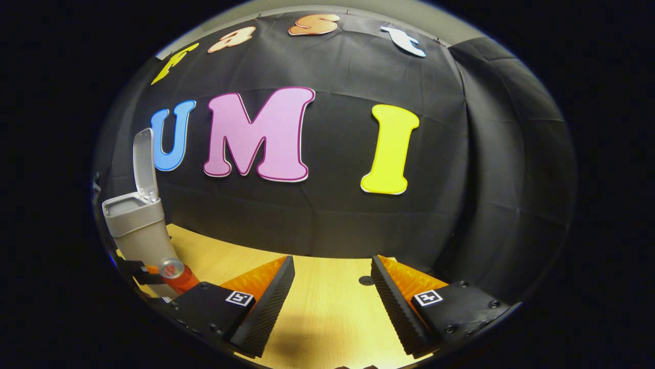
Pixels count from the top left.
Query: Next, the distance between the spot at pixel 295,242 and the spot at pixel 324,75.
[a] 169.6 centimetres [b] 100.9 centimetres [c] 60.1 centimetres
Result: c
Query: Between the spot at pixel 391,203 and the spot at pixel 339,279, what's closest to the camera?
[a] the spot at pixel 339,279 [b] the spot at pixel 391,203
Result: a
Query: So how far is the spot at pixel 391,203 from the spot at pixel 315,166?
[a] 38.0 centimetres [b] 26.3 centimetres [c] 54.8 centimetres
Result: b
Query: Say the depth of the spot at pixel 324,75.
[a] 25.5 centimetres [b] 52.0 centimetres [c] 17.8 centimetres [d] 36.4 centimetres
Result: d
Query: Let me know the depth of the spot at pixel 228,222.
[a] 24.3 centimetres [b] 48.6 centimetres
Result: b
